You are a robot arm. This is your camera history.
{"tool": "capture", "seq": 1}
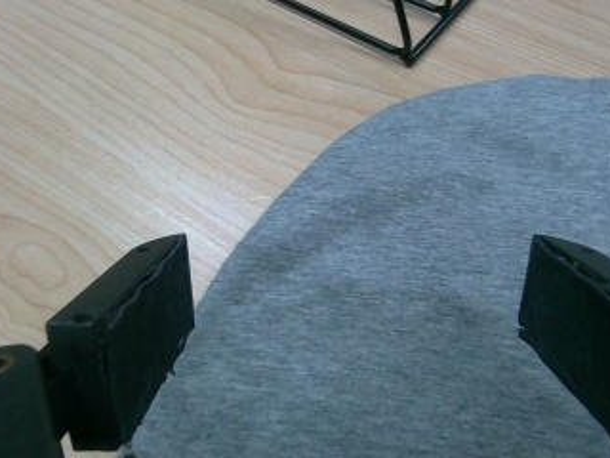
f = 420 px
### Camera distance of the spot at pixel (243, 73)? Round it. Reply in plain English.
Maybe 18 centimeters.

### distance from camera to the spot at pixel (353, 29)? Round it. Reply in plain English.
About 18 centimeters from the camera.

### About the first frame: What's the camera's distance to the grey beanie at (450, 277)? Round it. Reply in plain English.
The depth is 13 centimeters.

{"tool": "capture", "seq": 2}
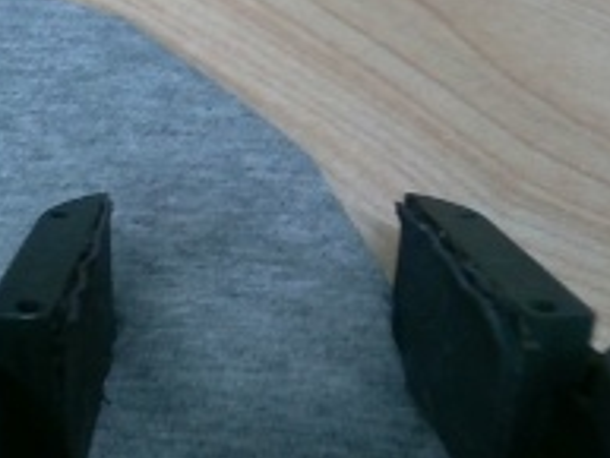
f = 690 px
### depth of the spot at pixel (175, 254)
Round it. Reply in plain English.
Its depth is about 11 centimeters.

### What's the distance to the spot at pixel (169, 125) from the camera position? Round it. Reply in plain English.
I'd estimate 11 centimeters.

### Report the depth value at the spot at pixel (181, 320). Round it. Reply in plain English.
Around 10 centimeters.

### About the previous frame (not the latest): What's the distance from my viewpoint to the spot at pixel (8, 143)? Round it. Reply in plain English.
17 centimeters, roughly.

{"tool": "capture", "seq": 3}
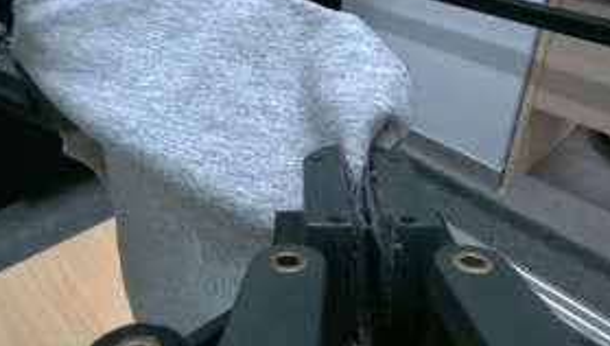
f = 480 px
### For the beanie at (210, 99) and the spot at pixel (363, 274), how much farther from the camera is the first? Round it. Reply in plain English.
The beanie at (210, 99) sits 4 centimeters further back.

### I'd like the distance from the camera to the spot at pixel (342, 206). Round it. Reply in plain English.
Roughly 8 centimeters.

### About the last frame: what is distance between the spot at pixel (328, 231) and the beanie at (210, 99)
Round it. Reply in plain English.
They're about 7 centimeters apart.

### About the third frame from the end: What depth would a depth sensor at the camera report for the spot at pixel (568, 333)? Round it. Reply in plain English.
About 8 centimeters.

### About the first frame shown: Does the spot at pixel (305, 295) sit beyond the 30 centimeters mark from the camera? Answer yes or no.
No

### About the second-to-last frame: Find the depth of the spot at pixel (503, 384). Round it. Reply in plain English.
Approximately 7 centimeters.

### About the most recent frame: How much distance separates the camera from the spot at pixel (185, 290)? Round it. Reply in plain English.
16 centimeters.

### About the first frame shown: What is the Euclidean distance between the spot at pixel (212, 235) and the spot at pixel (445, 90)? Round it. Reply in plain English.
10 centimeters or so.

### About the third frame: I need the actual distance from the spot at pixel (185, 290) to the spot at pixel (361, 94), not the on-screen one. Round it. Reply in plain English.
~9 centimeters

